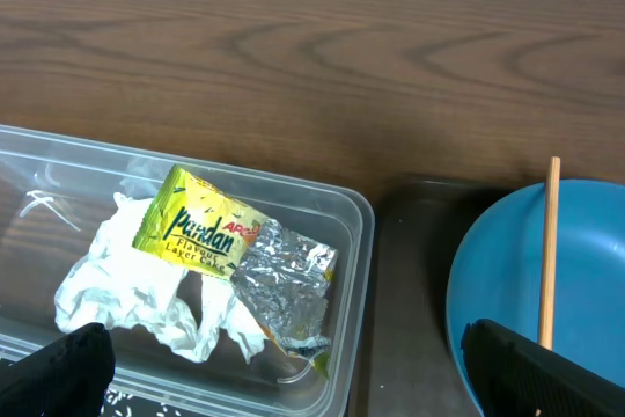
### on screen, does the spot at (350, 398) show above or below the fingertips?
below

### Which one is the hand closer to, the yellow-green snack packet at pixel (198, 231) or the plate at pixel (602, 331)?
yellow-green snack packet

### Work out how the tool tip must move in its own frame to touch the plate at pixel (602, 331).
right by 22.9 cm, then down by 12.6 cm, then forward by 13.2 cm

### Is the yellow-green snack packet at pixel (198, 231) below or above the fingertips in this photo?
above

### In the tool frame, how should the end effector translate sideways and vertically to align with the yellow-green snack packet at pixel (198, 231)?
left by 5.5 cm, then down by 4.7 cm

